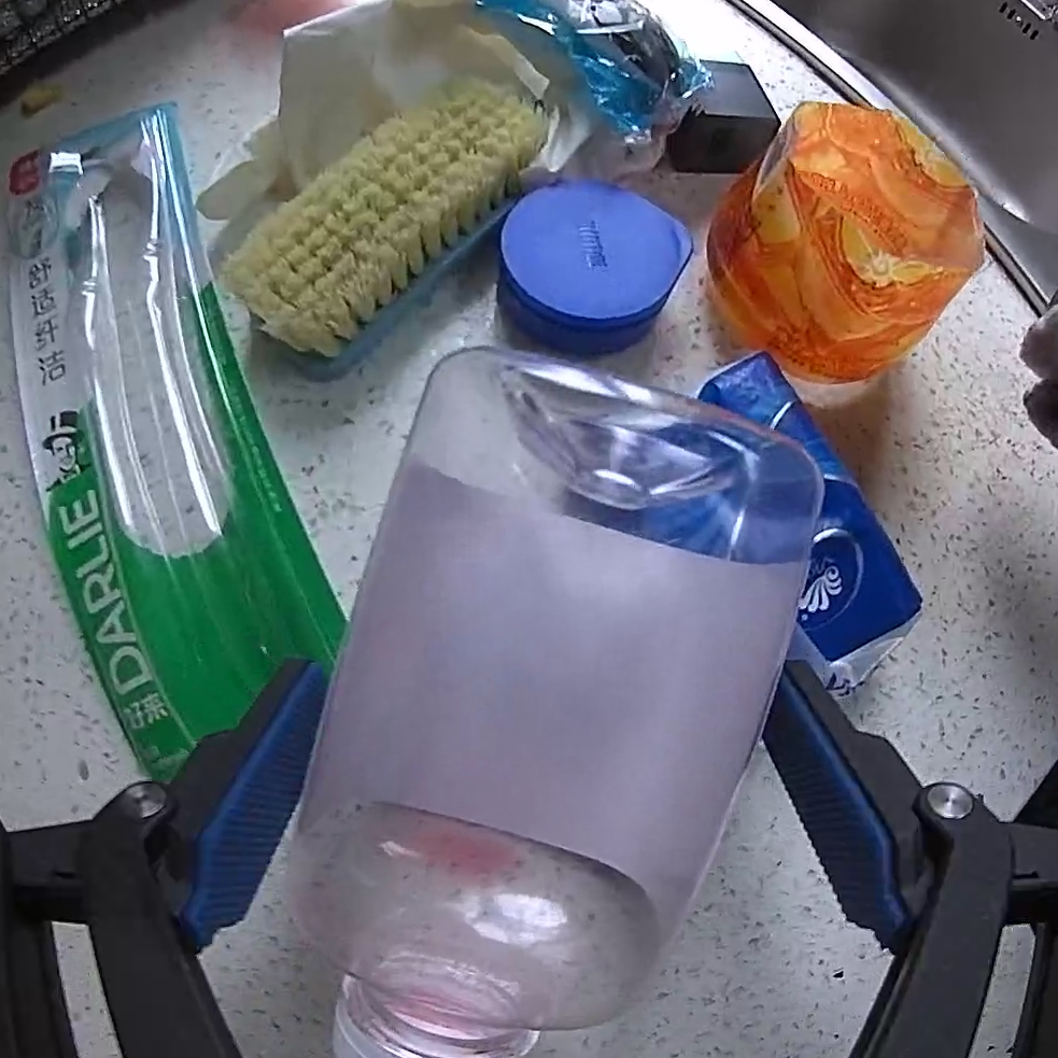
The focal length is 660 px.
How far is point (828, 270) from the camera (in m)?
0.128
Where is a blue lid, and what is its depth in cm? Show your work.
Position in the image: (593, 257)
Edge pixels: (505, 219), (671, 290)
Span in the image = √((671 - 505)² + (290 - 219)²) = 181 px
True span ≈ 4.3 cm
Distance from the camera = focal length · true span / span in the image = 660 · 4.3 / 181 = 15.7 cm
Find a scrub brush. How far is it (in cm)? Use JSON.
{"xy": [329, 257], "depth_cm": 13.4}
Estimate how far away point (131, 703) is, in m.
0.121
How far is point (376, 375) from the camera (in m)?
0.154
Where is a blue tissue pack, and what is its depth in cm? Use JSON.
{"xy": [862, 597], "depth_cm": 12.7}
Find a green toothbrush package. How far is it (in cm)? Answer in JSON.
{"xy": [181, 544], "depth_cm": 13.1}
